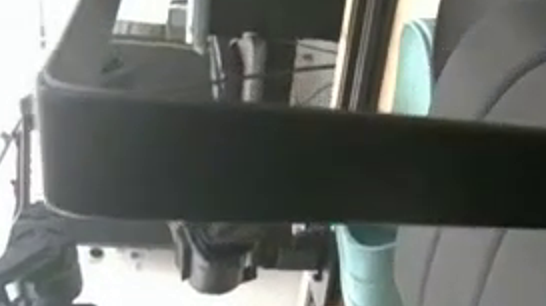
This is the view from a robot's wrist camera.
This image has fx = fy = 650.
Which is farther out, the surface at (433, 1) or the surface at (499, 129)?
The surface at (433, 1)
The surface at (225, 81) closer than 60 centimeters to the lens?
No
Which is farther away in this picture, the surface at (361, 289) or the surface at (391, 213)?
The surface at (361, 289)
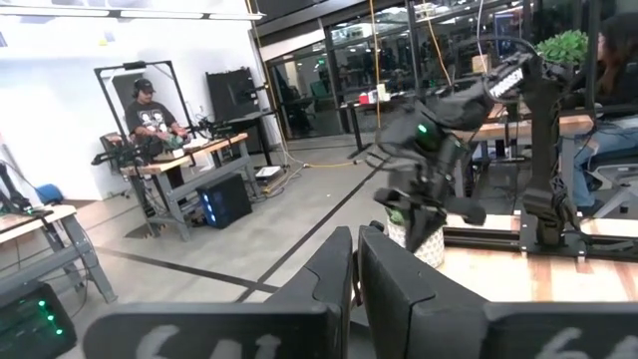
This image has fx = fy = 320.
Which is farther out, the surface at (232, 285) or the surface at (597, 117)?
The surface at (232, 285)
The surface at (570, 83) closer than 37 centimeters to the lens?
No
Which is farther away in this picture, the surface at (71, 279) or the surface at (460, 16)?
The surface at (460, 16)
